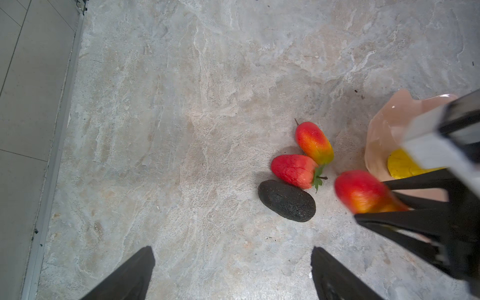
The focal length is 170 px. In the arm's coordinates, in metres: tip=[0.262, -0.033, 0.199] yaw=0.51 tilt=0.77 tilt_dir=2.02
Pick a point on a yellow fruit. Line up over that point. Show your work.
Yellow fruit: at (401, 164)
Going straight down, the gripper lands at: (225, 225)
Offset right in the image ≈ 0.305 m
Offset up in the image ≈ 0.091 m
Image right, in the arm's axes = (cos(yaw), sin(yaw)) = (cos(0.51), sin(0.51)) = (0.873, 0.488)
Image up, in the arm's axes = (-sin(yaw), cos(yaw)) = (-0.488, 0.873)
Move = offset right · image right + offset up · image up = 0.305 · (0.873, 0.488) + 0.091 · (-0.488, 0.873) = (0.222, 0.228) m
New position = tip + move = (0.262, -0.033) + (0.222, 0.228) = (0.484, 0.195) m
Length of the move = √(0.222² + 0.228²) = 0.318 m
Lined up before the move (within 0.02 m)? 0.318 ≥ 0.02, so no
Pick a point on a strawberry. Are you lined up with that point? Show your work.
Strawberry: at (294, 171)
Going straight down, the gripper lands at: (225, 225)
Offset right in the image ≈ 0.111 m
Offset up in the image ≈ 0.077 m
Image right, in the arm's axes = (cos(yaw), sin(yaw)) = (cos(0.51), sin(0.51)) = (0.873, 0.488)
Image up, in the arm's axes = (-sin(yaw), cos(yaw)) = (-0.488, 0.873)
Move = offset right · image right + offset up · image up = 0.111 · (0.873, 0.488) + 0.077 · (-0.488, 0.873) = (0.059, 0.121) m
New position = tip + move = (0.262, -0.033) + (0.059, 0.121) = (0.321, 0.088) m
Length of the move = √(0.059² + 0.121²) = 0.135 m
Lined up (within 0.02 m)? 0.135 ≥ 0.02, so no
